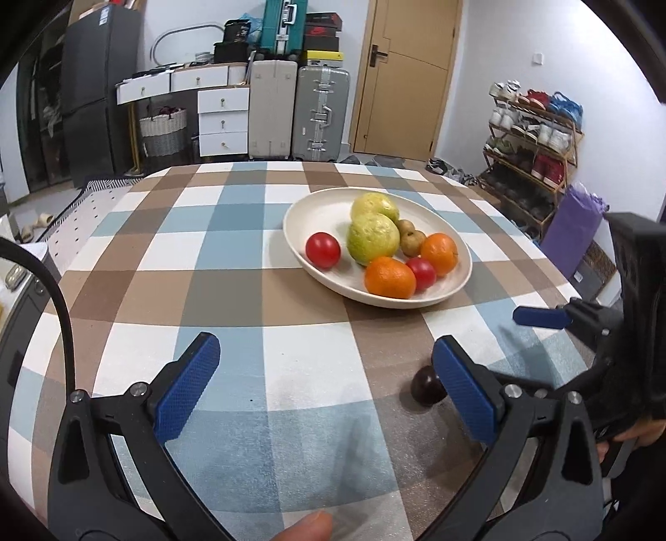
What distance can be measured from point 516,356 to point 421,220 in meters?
0.227

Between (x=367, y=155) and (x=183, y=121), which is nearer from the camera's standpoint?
(x=183, y=121)

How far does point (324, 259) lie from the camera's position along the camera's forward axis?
252 millimetres

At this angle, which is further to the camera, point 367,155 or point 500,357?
point 367,155

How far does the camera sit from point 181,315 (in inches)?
7.86

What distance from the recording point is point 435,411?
0.159m

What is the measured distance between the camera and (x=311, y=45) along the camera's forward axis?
1432 millimetres

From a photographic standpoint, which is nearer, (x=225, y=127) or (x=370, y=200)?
(x=370, y=200)

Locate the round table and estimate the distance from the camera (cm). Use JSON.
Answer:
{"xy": [137, 266], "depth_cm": 23.4}

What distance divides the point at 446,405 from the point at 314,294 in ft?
0.518

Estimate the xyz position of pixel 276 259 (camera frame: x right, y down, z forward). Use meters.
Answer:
(-0.054, -0.002, 0.277)

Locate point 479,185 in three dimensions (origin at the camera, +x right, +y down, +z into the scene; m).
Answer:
(1.286, -0.631, 1.800)

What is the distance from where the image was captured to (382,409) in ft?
0.527

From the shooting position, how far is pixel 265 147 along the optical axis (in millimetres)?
1826

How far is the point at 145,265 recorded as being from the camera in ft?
0.780

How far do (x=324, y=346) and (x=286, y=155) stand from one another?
1959 mm

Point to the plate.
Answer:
(291, 224)

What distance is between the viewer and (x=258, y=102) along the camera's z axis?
5.173 feet

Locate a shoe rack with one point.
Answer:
[528, 143]

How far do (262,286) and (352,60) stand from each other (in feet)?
8.223
